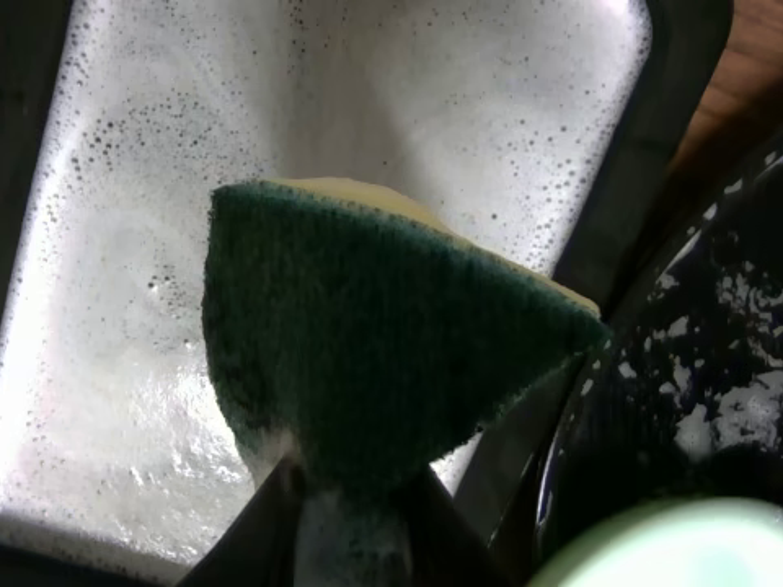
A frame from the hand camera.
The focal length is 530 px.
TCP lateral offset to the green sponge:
Right 0.6cm.
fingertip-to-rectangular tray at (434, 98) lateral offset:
Right 2.7cm.
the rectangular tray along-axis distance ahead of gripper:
11.5cm.
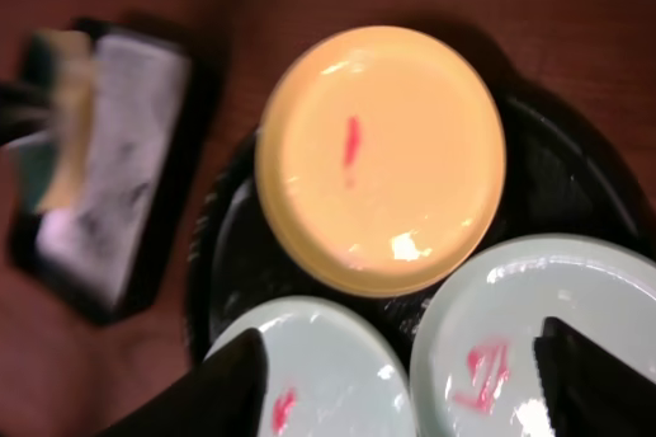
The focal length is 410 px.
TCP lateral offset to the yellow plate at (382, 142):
Left 0.7cm.
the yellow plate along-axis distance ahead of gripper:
21.8cm.
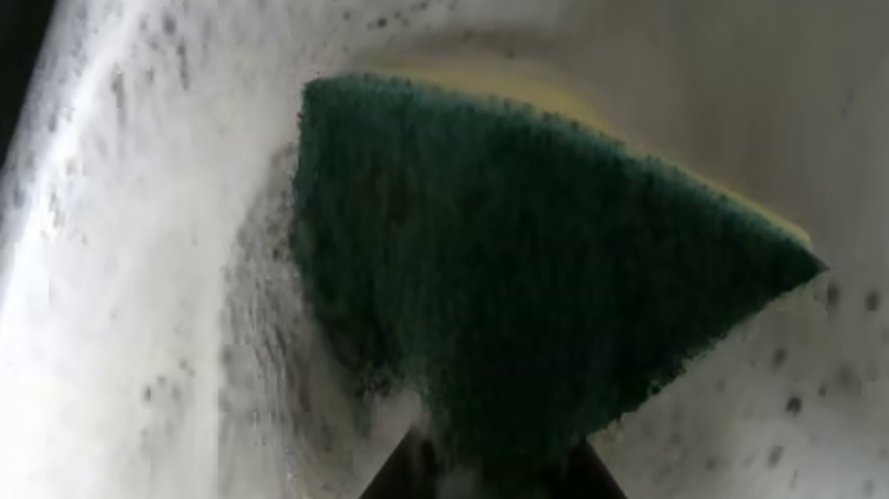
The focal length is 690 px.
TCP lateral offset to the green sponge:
Right 0.5cm.
